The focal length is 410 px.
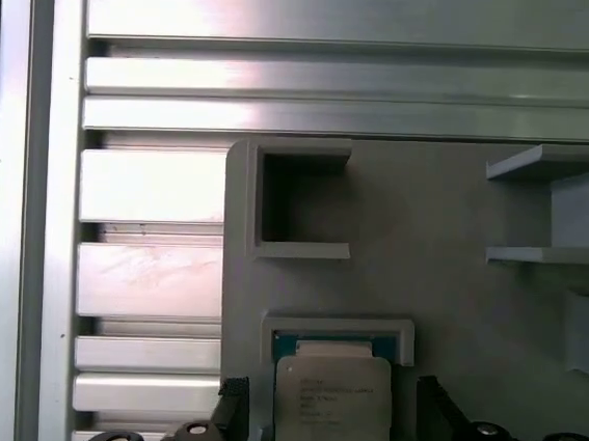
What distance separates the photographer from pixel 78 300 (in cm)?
17.5

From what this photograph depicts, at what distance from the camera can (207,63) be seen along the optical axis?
0.585ft

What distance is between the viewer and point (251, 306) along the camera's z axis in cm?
16.5

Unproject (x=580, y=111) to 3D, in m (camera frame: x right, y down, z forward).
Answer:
(0.123, -0.047, 0.173)

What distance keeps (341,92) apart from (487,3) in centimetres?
7.5

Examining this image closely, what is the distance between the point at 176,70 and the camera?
0.18m

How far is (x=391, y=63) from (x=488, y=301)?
0.11 m

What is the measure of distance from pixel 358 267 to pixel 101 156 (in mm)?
118

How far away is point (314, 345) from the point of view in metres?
0.15

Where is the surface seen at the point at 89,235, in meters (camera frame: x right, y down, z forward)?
(-0.088, 0.006, 0.179)

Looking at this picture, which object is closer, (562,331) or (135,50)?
(562,331)

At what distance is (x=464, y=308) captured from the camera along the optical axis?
0.16 meters

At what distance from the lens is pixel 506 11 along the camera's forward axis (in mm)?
176

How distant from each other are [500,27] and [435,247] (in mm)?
100

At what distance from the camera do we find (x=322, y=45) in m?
0.18

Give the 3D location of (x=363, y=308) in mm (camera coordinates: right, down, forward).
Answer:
(28, 36, 164)

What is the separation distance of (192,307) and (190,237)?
0.097 ft

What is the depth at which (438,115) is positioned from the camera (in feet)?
0.57

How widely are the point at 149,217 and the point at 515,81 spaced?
0.17m
